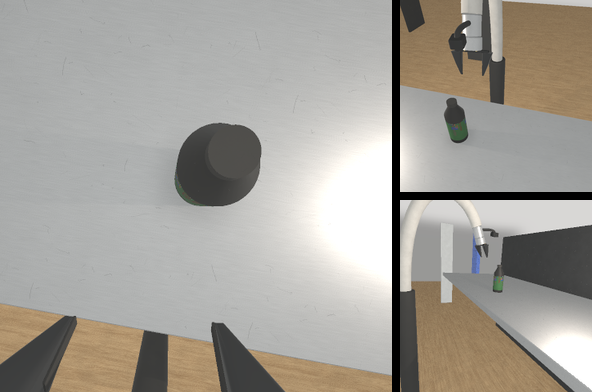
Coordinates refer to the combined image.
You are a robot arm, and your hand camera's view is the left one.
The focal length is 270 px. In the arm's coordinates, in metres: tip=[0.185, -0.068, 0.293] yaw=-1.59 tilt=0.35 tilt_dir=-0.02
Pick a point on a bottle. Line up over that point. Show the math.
Bottle: pixel (223, 160)
Spot straight below the gripper: (159, 249)
Error right in the picture ≈ 0.039 m
Error up in the picture ≈ 0.079 m
Picture right, in the arm's axes = (cos(yaw), sin(yaw)) = (cos(-1.59), sin(-1.59)) = (-0.019, -1.000)
Picture up, in the arm's axes = (-sin(yaw), cos(yaw)) = (1.000, -0.019)
Move = error right · picture right + error up · picture up = 0.039 · (-0.019, -1.000) + 0.079 · (1.000, -0.019) = (0.078, -0.041) m
Target = tip + move = (0.185, -0.068) + (0.078, -0.041) = (0.263, -0.109) m
Length of the move = √(0.078² + (-0.041)²) = 0.088 m
Lined up before the move (within 0.02 m)? 0.088 ≥ 0.02, so no
